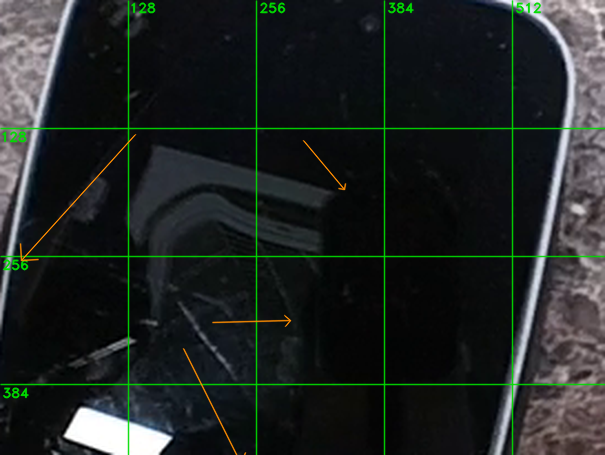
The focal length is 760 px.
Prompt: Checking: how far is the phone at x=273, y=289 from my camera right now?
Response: 0.096 m, roughly.

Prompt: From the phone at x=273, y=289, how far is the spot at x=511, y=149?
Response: It's about 0.035 m.

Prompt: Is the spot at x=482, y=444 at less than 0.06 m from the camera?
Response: No.

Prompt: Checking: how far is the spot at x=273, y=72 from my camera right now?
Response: The camera is 0.098 m from the spot at x=273, y=72.

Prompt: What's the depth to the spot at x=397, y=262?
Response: It's about 0.095 m away.

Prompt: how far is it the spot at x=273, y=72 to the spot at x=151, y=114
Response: 0.017 m

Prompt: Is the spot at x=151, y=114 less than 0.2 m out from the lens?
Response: Yes.

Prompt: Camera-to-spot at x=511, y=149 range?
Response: The camera is 0.094 m from the spot at x=511, y=149.

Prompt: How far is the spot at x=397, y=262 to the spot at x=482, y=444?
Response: Close to 0.026 m.

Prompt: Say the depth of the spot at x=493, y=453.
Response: Roughly 0.092 m.

